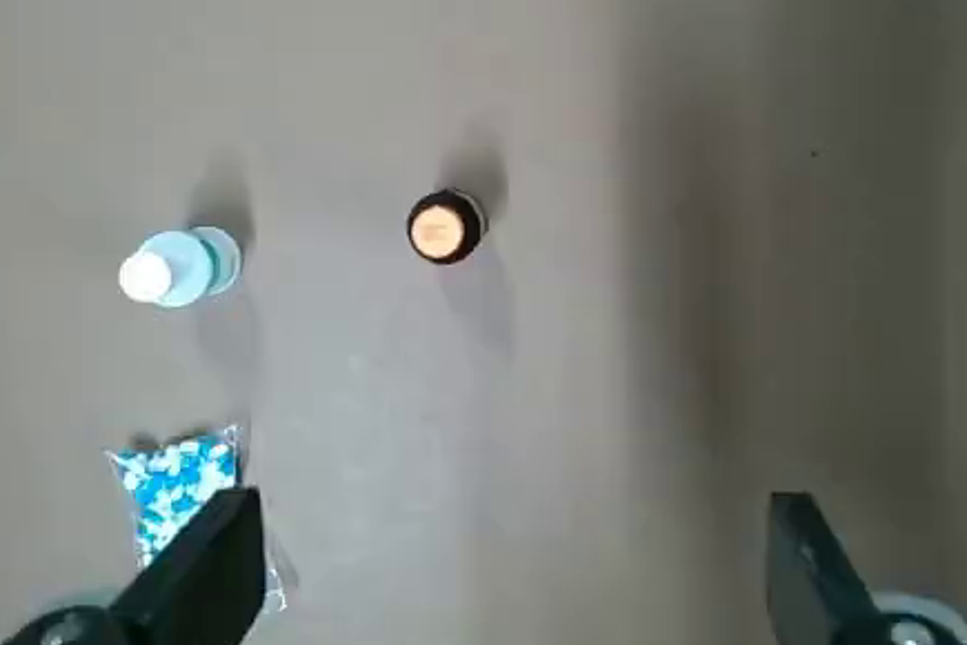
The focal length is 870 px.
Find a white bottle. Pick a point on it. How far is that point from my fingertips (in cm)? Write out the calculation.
Where the fingertips would meet: pixel (520, 505), depth: about 15.6 cm
White bottle: pixel (178, 268), depth: about 50.8 cm
Ahead = object depth - fingertip depth = 50.8 - 15.6 = 35.2 cm
Right of the fingertips: about -22.0 cm
Down from the fingertips: about -2.6 cm
Total distance = sqrt(ahead^2 + right^2 + down^2) = sqrt(35.2^2 + (-22.0)^2 + (-2.6)^2) = 41.6 cm
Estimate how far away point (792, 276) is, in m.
0.605
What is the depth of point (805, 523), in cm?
12.5
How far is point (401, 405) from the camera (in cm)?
60.2
